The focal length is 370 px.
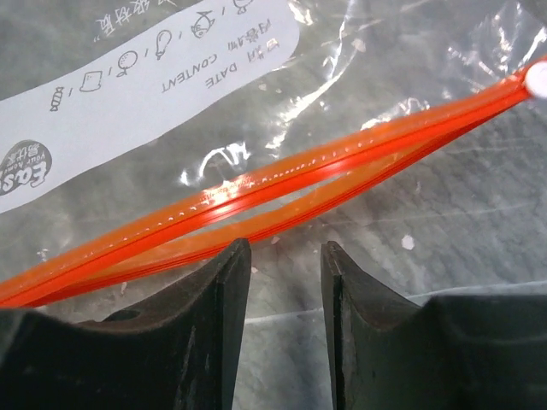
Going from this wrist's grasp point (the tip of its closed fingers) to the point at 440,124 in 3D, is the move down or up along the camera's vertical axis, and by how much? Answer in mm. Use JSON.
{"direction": "up", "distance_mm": 47}

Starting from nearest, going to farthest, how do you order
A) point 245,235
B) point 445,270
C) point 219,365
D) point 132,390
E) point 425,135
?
1. point 132,390
2. point 219,365
3. point 425,135
4. point 245,235
5. point 445,270

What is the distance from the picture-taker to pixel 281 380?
0.175m

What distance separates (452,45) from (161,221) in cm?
19.0

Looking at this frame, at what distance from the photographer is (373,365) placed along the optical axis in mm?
53

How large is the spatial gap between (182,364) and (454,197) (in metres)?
0.169

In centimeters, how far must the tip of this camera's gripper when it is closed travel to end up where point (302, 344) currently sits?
5.7

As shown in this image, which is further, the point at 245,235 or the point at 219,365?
the point at 245,235

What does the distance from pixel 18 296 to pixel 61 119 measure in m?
0.069

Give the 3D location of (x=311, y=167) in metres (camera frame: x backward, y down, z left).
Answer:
(-0.114, -0.011, -0.012)

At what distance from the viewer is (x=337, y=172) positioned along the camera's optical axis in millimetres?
115

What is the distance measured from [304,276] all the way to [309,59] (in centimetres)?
11.6

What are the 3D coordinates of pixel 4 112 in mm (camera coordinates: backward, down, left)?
(-163, -39, 113)

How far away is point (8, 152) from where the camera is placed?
15.4cm

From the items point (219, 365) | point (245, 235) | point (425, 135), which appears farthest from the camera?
point (245, 235)

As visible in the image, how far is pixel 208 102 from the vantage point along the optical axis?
129 millimetres

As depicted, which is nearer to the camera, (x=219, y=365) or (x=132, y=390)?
(x=132, y=390)

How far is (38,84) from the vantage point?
7.62 inches

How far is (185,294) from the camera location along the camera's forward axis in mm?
91

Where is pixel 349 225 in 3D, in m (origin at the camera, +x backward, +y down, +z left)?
(-0.188, 0.010, -0.039)

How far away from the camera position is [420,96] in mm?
200

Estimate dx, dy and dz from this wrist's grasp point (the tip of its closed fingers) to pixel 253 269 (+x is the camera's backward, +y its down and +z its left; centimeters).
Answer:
(-3.3, 1.3, 1.4)

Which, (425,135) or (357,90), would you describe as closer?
(425,135)

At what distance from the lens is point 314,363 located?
0.176 metres

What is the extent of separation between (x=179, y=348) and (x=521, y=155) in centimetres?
20.9

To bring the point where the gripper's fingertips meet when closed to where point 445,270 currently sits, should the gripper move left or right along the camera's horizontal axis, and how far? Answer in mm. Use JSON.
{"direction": "right", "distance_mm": 84}
